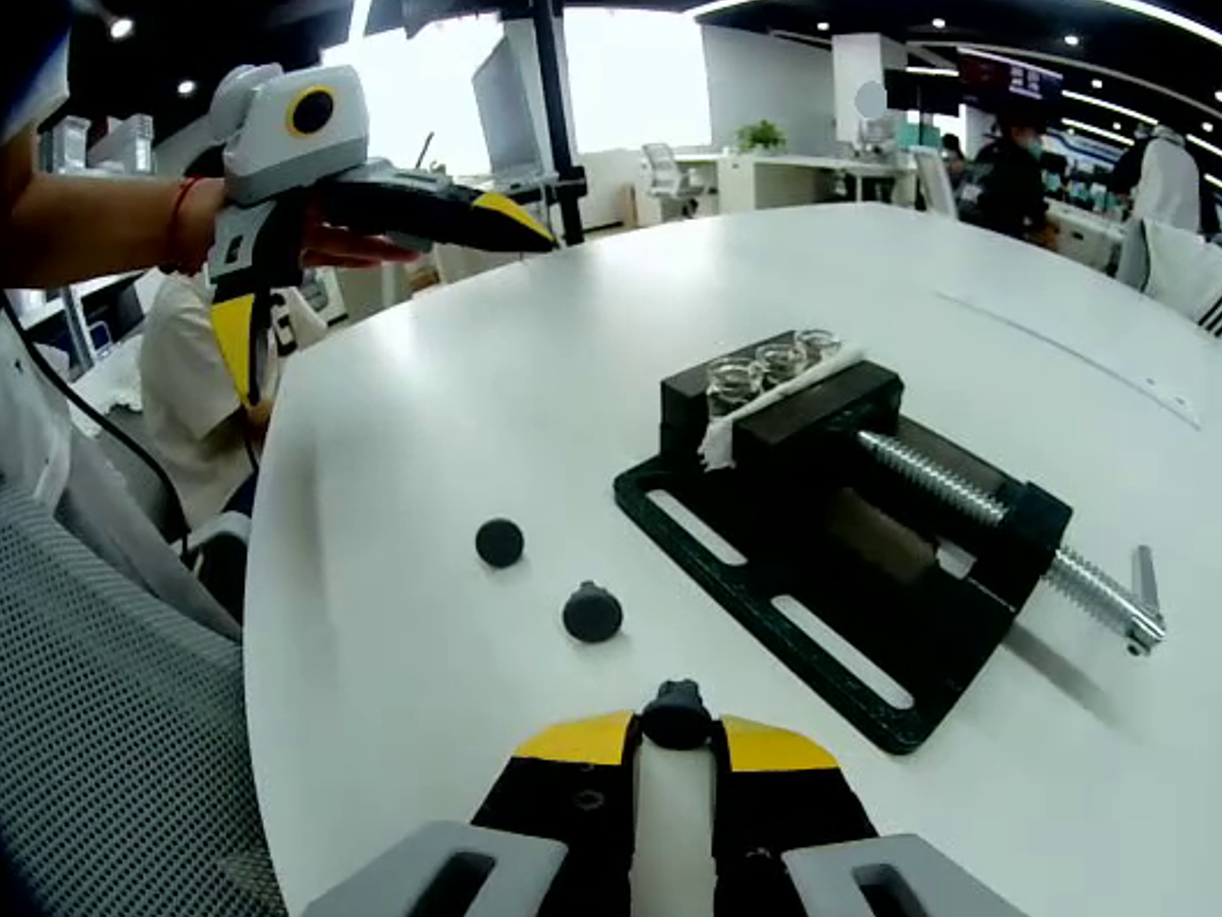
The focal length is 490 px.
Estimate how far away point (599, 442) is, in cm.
24.2
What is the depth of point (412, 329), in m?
0.439
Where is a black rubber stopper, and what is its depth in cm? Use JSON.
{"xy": [590, 613], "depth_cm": 15.0}
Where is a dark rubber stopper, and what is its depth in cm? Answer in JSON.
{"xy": [497, 541], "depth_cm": 18.0}
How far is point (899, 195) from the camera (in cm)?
331.8
